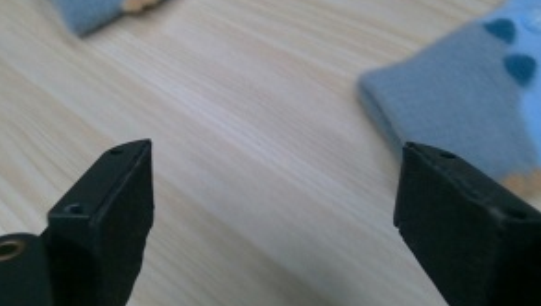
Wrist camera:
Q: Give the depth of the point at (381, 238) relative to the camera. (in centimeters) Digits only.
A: 14.7
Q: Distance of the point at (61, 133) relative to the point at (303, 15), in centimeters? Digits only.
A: 12.5
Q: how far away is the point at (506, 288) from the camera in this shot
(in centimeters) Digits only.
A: 7.0
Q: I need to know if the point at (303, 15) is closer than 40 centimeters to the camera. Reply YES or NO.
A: YES
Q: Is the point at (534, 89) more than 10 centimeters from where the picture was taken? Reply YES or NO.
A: YES
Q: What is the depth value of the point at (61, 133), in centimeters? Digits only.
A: 16.7
